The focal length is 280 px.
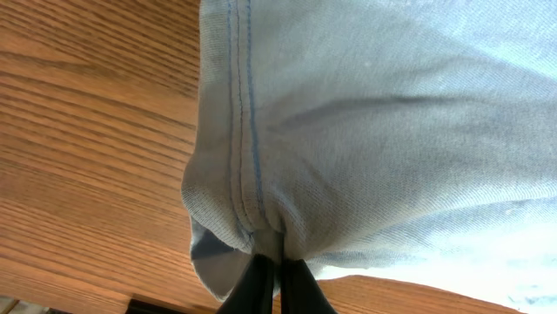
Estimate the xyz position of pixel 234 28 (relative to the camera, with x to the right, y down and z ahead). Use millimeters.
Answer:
(-18, -53, 115)

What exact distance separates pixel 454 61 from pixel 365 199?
7.0 centimetres

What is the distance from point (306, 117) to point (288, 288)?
0.268 ft

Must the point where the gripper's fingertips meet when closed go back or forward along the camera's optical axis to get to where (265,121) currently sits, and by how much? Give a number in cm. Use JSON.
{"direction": "forward", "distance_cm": 3.6}

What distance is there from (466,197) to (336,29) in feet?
0.340

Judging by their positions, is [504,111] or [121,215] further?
[121,215]

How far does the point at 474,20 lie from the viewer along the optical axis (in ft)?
0.355

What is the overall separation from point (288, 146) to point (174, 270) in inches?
6.08

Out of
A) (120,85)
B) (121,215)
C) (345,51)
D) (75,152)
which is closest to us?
(345,51)

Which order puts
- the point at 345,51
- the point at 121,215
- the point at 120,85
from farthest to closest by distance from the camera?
1. the point at 121,215
2. the point at 120,85
3. the point at 345,51

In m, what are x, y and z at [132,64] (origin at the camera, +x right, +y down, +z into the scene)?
(-0.068, -0.043, 0.131)

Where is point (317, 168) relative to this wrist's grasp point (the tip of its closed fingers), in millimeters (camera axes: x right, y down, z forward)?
(18, -29, 34)

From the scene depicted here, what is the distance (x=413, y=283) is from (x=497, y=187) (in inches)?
3.73

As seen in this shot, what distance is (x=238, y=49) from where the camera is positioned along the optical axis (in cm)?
11.9

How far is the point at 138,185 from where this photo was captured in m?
0.172

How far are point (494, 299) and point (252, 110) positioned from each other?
22.1 centimetres

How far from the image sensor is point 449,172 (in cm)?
13.5

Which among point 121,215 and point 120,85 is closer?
point 120,85

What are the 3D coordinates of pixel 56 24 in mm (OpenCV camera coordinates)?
(-99, -59, 124)

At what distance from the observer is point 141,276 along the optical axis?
228 millimetres

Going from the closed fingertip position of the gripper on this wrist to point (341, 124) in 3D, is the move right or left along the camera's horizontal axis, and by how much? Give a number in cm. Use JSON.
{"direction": "right", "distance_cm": 2.9}

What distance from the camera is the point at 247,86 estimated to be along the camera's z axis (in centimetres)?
12.6

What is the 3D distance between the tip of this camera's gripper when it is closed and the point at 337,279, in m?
0.131

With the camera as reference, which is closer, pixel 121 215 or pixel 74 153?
pixel 74 153

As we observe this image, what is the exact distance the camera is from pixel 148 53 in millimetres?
127

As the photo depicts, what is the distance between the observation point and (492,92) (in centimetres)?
12.4

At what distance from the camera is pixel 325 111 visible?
129 millimetres
